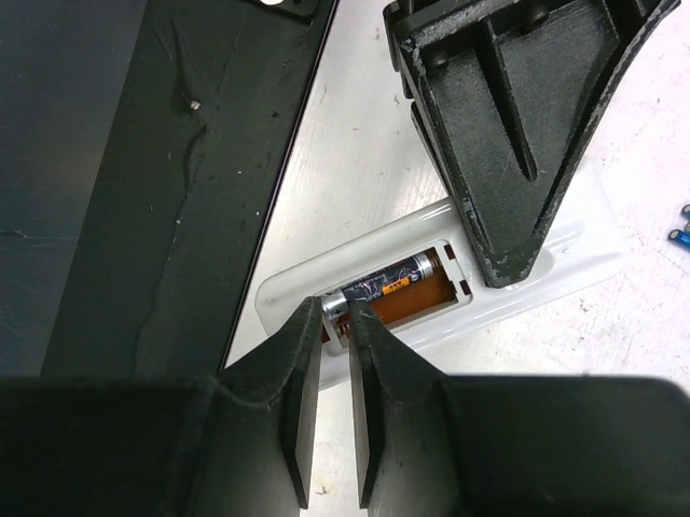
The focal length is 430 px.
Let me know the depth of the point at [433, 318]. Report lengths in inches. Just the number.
6
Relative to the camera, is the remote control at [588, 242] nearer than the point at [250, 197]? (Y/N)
Y
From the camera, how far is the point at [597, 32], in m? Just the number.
0.12
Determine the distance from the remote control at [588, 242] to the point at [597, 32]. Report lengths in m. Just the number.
0.06
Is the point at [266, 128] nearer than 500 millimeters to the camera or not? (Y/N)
Y
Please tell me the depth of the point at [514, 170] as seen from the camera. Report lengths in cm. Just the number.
13
